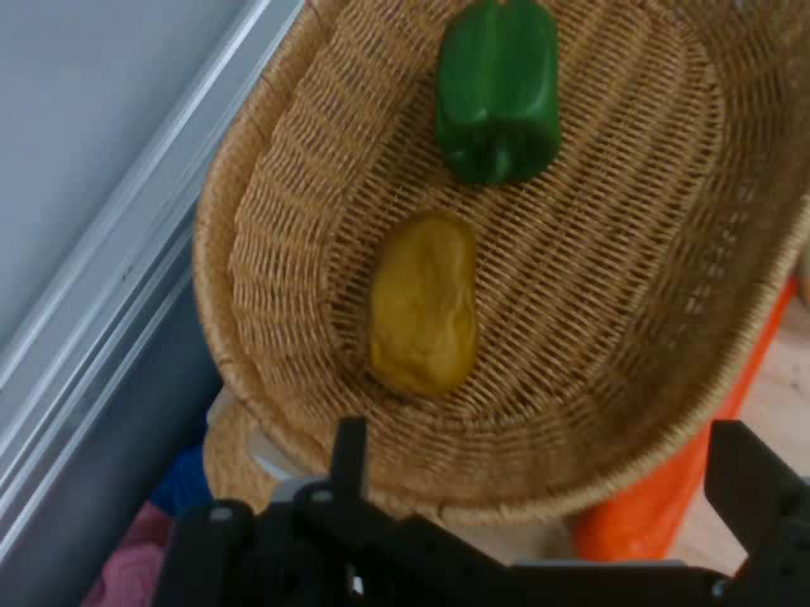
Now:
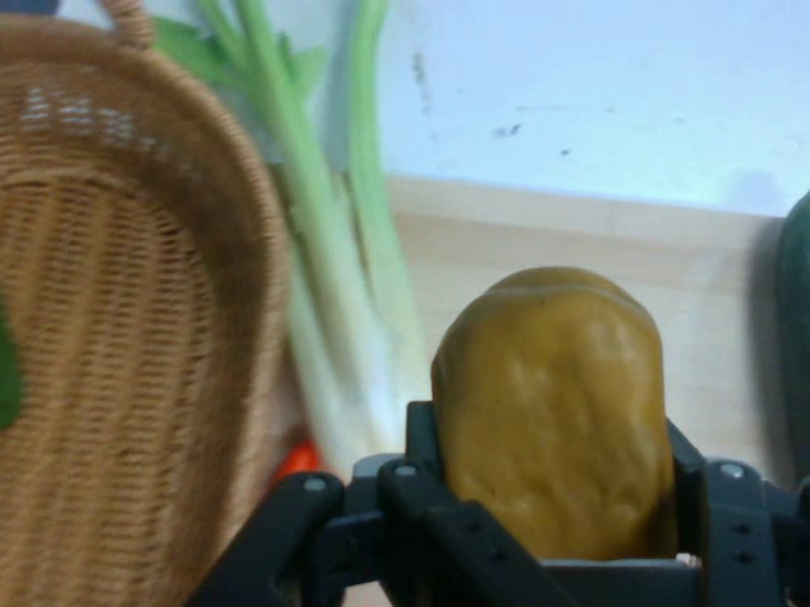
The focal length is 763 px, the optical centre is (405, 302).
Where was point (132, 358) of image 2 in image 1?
[640, 157]
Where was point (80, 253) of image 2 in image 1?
[615, 60]
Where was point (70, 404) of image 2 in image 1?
[578, 178]
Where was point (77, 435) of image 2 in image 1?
[578, 205]
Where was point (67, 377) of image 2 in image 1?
[581, 157]
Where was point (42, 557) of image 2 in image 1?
[527, 289]
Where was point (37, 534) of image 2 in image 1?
[527, 270]
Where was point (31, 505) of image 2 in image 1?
[528, 246]
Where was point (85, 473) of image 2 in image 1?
[578, 237]
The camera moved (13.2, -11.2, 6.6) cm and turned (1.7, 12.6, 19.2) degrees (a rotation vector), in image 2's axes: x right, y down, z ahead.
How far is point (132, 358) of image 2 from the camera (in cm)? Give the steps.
In image 1: (640, 157)
Lens distortion: small
Without the rotation = (640, 157) rotated by (-1.7, -12.6, -19.2) degrees = (414, 146)
Disparity in x = 414 − 132 = 282 px
Pixels from centre = 414 − 405 = 9 px
Depth = (focal length × move right − pixels from centre × move ahead) / disparity = (763 × 13.2 − 9 × 6.6) / 282 = (10071.6 − 59.4) / 282 = 10012.2 / 282 = 35.5 cm
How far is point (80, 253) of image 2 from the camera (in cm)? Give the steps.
In image 1: (615, 60)
Lens distortion: small
Without the rotation = (615, 60) rotated by (-1.7, -12.6, -19.2) degrees = (361, 63)
Disparity in x = 361 − 80 = 281 px
Pixels from centre = 361 − 405 = -44 px
Depth = (focal length × move right − pixels from centre × move ahead) / disparity = (763 × 13.2 − (-44) × 6.6) / 281 = (10071.6 − (-290.4)) / 281 = 10362 / 281 = 36.9 cm
